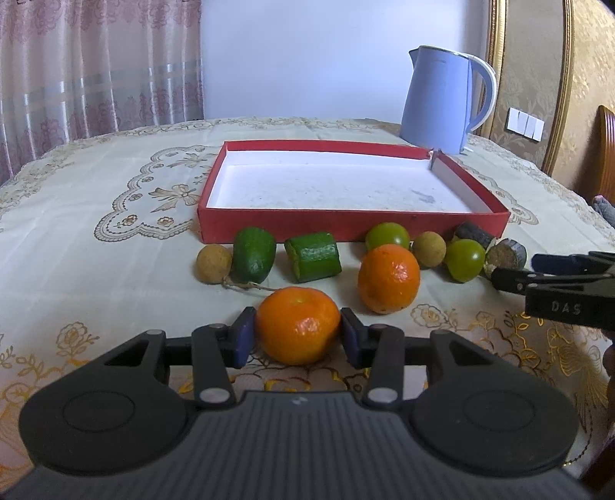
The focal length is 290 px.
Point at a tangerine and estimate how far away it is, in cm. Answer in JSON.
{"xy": [298, 325], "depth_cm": 12.6}
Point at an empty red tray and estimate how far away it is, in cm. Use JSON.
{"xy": [346, 227], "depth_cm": 23.1}
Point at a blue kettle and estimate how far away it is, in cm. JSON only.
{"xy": [442, 100], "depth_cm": 48.3}
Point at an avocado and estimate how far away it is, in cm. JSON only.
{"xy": [254, 254], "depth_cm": 18.9}
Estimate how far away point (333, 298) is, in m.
0.190
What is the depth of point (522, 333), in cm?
15.2
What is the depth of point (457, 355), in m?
0.078
